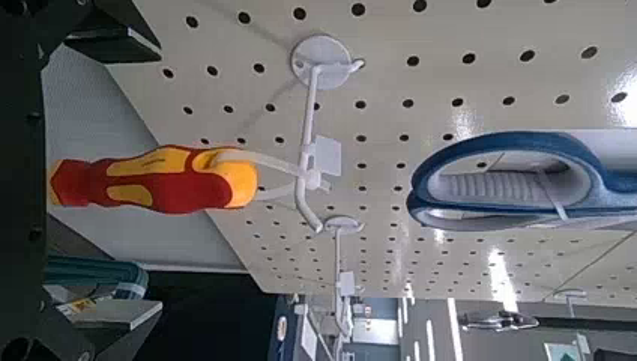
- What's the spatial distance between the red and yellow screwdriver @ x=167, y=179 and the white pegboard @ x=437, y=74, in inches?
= 5.9
